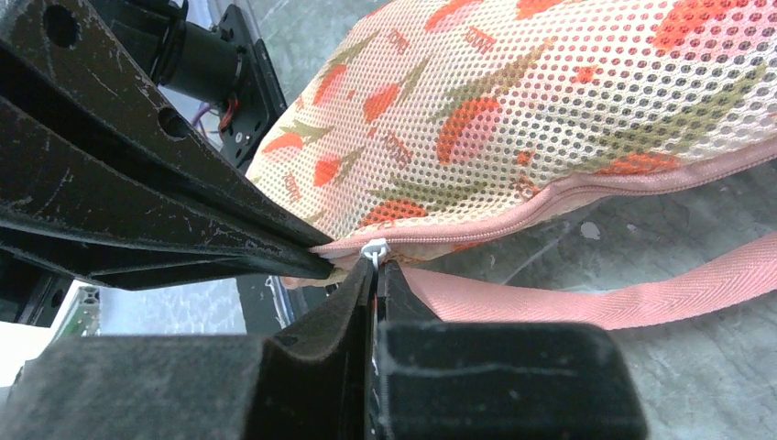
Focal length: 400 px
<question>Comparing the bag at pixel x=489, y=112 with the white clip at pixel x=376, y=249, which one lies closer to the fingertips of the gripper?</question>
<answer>The white clip.</answer>
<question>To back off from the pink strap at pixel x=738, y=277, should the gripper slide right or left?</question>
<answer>Left.</answer>
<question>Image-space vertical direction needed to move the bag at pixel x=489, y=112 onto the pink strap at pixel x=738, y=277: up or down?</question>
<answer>Down.</answer>
